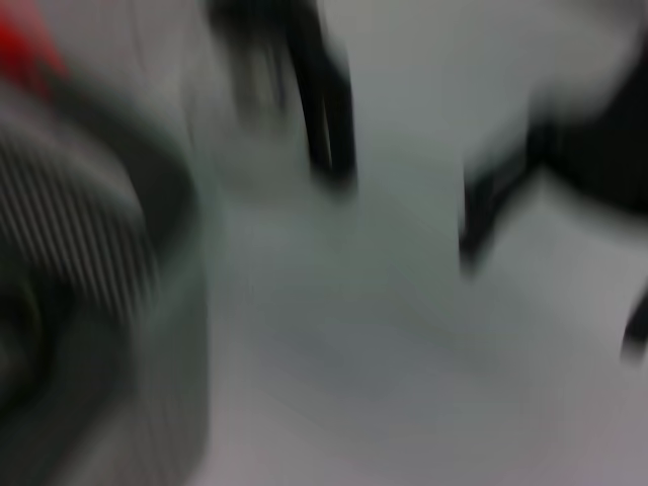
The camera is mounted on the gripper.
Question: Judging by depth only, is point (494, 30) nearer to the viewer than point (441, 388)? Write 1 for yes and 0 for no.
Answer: 0

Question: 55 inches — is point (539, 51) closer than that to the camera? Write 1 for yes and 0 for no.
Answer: 1

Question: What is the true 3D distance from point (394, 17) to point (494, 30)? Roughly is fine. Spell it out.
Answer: Four inches

